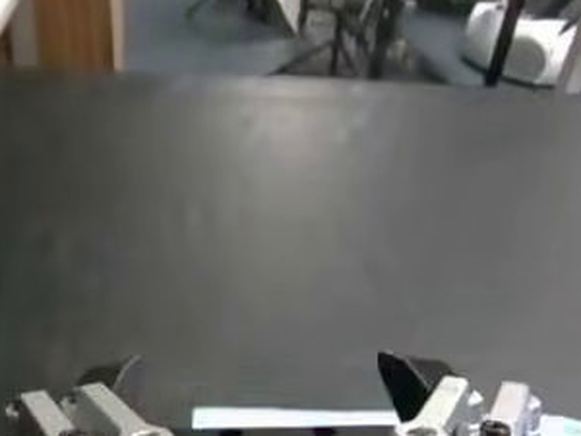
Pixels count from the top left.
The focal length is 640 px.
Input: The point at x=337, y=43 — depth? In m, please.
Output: The camera is 2.38 m from the point at x=337, y=43.
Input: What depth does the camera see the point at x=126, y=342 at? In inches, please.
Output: That's 12 in.
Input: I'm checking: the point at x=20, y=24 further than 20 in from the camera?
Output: yes
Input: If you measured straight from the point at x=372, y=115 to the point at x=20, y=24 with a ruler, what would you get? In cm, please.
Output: Straight line: 75 cm.
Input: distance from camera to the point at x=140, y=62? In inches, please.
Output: Its depth is about 106 in.
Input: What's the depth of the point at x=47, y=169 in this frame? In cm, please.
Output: Somewhere near 42 cm.
